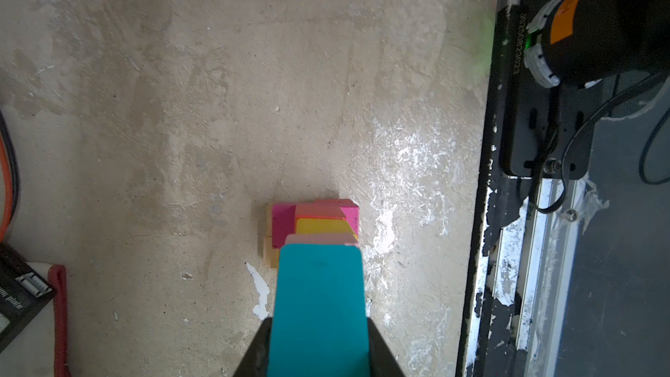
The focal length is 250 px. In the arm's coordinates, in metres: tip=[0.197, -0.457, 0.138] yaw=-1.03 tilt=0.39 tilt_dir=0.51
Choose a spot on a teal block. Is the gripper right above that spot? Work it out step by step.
Teal block: at (319, 329)
Going straight down, the gripper lands at: (314, 335)
Gap right in the image ≈ 0.001 m
Gap up in the image ≈ 0.013 m
Image right, in the arm's axes = (cos(yaw), sin(yaw)) = (cos(-1.03), sin(-1.03)) = (0.515, -0.857)
Image up, in the arm's axes = (-sin(yaw), cos(yaw)) = (0.857, 0.515)
Move = gap right · image right + gap up · image up = 0.001 · (0.515, -0.857) + 0.013 · (0.857, 0.515) = (0.012, 0.006) m
Target = tip + move = (0.197, -0.457) + (0.012, 0.006) = (0.209, -0.451) m
Length of the move = √(0.012² + 0.006²) = 0.013 m
Lined up (within 0.02 m)? 0.013 < 0.02, so yes
